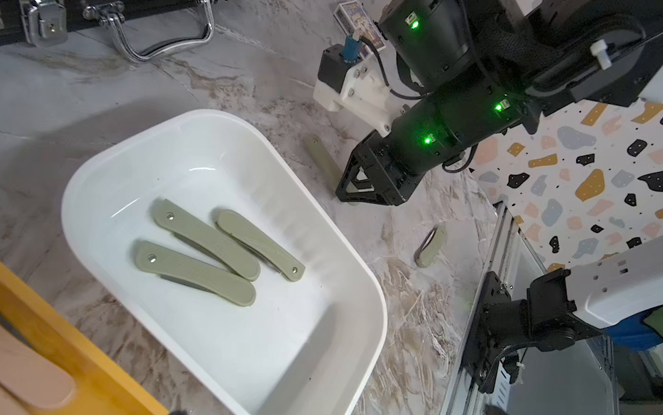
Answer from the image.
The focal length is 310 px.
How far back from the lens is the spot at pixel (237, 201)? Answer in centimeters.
30.8 cm.
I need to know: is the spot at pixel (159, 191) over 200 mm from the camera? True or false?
True.
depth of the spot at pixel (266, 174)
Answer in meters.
0.294 m.
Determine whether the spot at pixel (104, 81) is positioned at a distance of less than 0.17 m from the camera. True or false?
False.
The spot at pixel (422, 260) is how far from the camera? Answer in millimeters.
449 mm.
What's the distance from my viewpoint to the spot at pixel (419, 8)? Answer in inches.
8.5 in.
